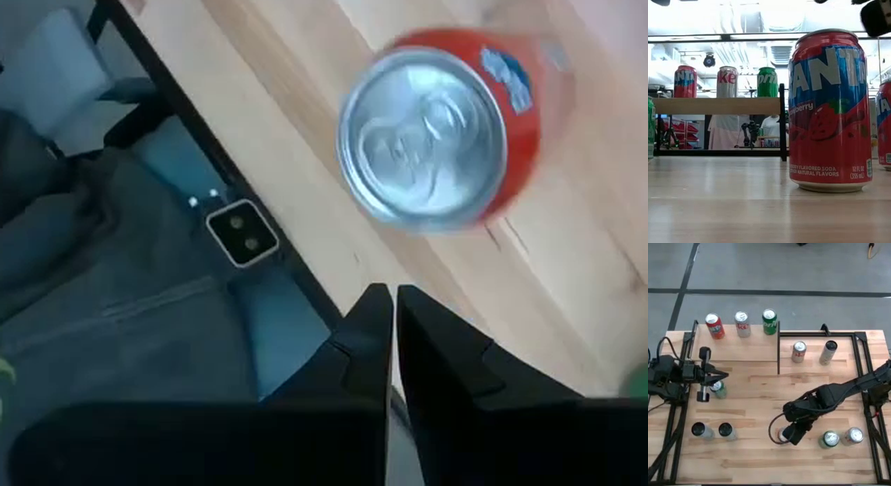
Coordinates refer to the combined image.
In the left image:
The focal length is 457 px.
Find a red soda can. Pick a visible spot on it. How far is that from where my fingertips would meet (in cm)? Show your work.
Where the fingertips would meet: pixel (402, 307), depth ≈ 10.9 cm
Red soda can: pixel (443, 130), depth ≈ 12.5 cm
Forward = object depth - fingertip depth = 12.5 - 10.9 = 1.6 cm
Right of the fingertips ≈ 1.3 cm
Down from the fingertips ≈ -4.6 cm
Straight-line distance = √(forward² + right² + down²) = √(1.6² + 1.3² + (-4.6)²) = 5.0 cm
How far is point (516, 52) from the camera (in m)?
0.13
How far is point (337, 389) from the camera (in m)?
0.06
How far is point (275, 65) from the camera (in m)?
0.29
